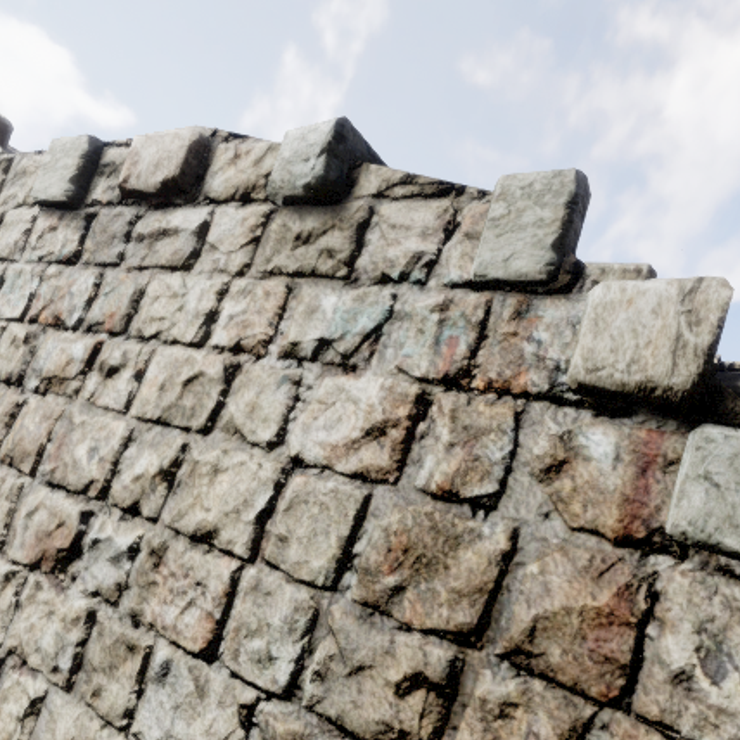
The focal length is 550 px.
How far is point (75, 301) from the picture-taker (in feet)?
11.4

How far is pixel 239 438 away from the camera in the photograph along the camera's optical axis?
2.47m

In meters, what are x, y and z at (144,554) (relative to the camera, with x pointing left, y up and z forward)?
(1.01, -0.83, 2.49)

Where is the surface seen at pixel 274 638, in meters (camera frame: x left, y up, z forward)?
(0.36, -1.03, 2.04)

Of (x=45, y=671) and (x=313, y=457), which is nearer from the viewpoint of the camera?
(x=313, y=457)

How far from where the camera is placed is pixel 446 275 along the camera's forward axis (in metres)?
2.28

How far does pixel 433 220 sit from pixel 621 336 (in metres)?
1.00

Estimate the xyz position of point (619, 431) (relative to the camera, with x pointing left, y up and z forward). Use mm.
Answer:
(-812, -201, 1726)

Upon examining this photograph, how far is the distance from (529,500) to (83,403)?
244 cm

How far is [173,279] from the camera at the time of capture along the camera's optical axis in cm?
311

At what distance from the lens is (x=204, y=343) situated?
9.21 ft

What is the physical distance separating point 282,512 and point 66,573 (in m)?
1.30

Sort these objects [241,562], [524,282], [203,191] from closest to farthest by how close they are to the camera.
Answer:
[524,282] → [241,562] → [203,191]

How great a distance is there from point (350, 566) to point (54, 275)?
2818mm

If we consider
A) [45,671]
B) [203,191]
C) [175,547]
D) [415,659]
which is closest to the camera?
[415,659]

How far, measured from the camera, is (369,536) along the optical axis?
198cm

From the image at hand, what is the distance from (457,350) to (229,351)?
1.15m

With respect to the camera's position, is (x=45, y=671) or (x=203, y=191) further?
(x=203, y=191)

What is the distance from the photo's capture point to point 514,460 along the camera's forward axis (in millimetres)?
1852

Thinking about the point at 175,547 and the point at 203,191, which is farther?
the point at 203,191

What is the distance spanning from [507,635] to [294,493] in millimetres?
991

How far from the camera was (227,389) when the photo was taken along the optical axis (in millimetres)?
2617

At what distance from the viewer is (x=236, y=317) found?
9.09 feet
